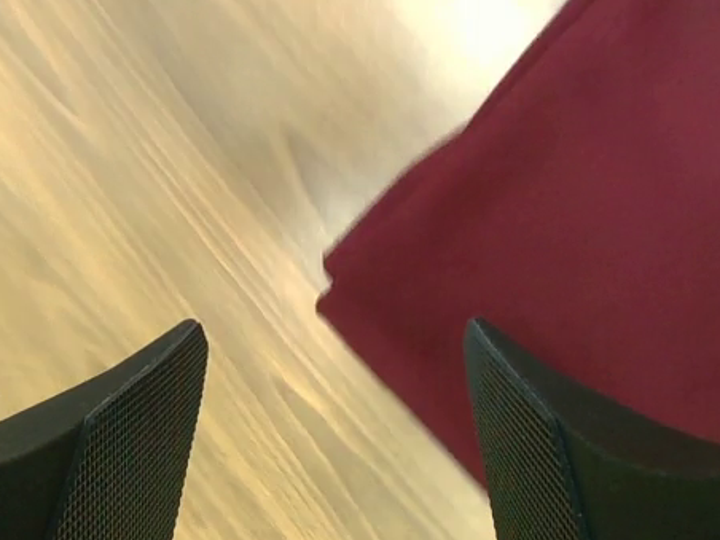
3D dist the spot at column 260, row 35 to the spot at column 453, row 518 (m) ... 0.190
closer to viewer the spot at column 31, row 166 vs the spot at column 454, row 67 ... spot at column 454, row 67
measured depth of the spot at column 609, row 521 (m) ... 0.066
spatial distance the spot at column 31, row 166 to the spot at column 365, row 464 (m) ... 0.193
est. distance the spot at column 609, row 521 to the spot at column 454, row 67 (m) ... 0.171
